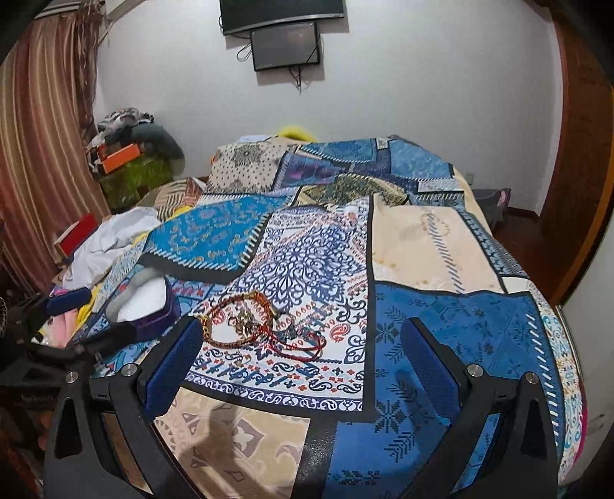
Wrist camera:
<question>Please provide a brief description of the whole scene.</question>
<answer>The photograph shows an indoor room dominated by a large surface draped in a patchwork cover of blue, white and beige patterns, with some jewelry lying on it. Dark gripper parts are visible along the lower edge and the left side. Behind the surface there is a pale wall with dark electronic equipment mounted on it, and assorted items are piled up on the left.</answer>
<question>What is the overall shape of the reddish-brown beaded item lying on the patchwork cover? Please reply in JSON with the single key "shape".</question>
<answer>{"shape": "ring"}</answer>
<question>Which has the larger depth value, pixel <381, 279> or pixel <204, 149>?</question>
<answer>pixel <204, 149></answer>
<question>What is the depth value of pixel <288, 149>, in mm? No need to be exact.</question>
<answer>698 millimetres</answer>
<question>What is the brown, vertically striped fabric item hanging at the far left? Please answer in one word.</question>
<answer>Curtain</answer>
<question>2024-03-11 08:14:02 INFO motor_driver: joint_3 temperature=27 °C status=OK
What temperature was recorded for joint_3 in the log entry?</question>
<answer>27 °C</answer>
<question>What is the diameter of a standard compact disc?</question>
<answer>12 centimetres</answer>
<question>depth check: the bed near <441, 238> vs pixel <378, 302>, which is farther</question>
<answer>the bed near <441, 238></answer>
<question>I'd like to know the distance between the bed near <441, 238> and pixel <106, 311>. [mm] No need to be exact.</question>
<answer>453 millimetres</answer>
